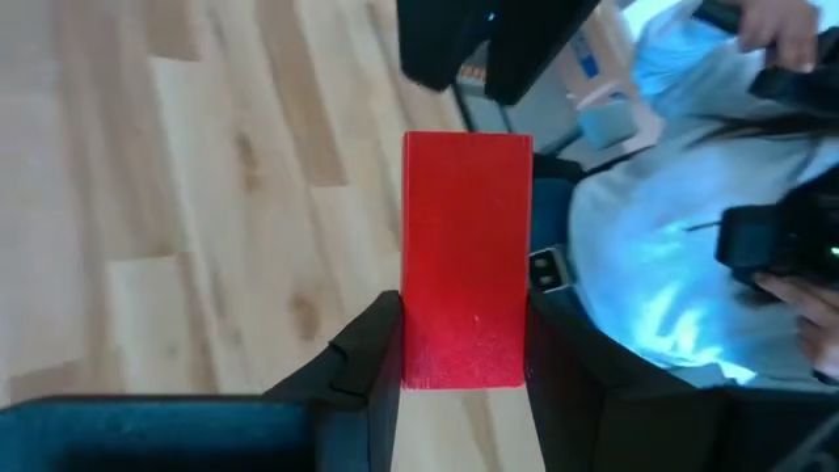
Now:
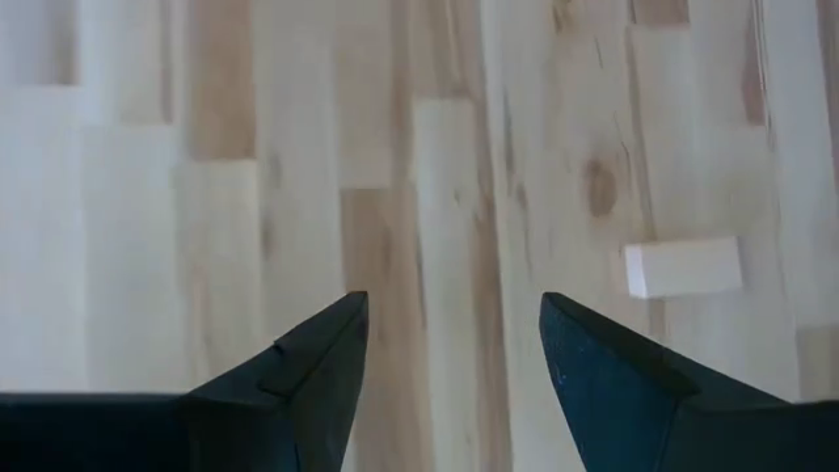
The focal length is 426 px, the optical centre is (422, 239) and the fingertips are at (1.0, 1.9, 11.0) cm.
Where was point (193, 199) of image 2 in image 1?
out of view
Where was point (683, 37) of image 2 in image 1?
[348, 194]
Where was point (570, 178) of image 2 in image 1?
[280, 315]
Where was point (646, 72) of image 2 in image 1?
[327, 222]
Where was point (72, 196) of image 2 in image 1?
out of view
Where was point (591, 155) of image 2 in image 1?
[295, 293]
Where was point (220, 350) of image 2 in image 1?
out of view
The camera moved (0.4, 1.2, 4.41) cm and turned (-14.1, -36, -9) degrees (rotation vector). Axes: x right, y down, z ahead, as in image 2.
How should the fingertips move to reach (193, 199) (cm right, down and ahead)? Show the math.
Same point in image 1: out of view, so can't triangulate
Depth ≈ 23.0 cm
Right of the camera = (x − centre x) × depth / focal length = (193 − 422) × 23.0 / 426 = -12.4 cm
Down from the camera = (y − centre y) × depth / focal length = (199 − 239) × 23.0 / 426 = -2.2 cm
Offset = (right, down, depth) − fingertips = (-12.4, -2.2, 23.0) − (1.0, 1.9, 11.0) = (-13.4, -4.1, 12.0) cm
Between the fingers? no
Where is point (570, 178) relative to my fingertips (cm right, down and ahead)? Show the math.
Same point in image 1: (280, 315)
Lens distortion: small
Corrected for the turn = (280, 315) rotated by (14.1, 36, 9) degrees = (556, 205)
Disparity in y = 205 − 178 = 27 px
Pixels from centre = 205 − 239 = -34 px
Depth = (focal length × move down − pixels from centre × move ahead) / disparity = (426 × 1.2 − (-34) × 4.41) / 27 = (511.2 − (-149.94)) / 27 = 661.14 / 27 = 24.5 cm
Right of the camera = (x − centre x) × depth / focal length = (570 − 422) × 24.5 / 426 = 8.5 cm
Down from the camera = (y − centre y) × depth / focal length = (178 − 239) × 24.5 / 426 = -3.5 cm
Offset = (right, down, depth) − fingertips = (8.5, -3.5, 24.5) − (1.0, 1.9, 11.0) = (7.5, -5.4, 13.5) cm
Between the fingers? no
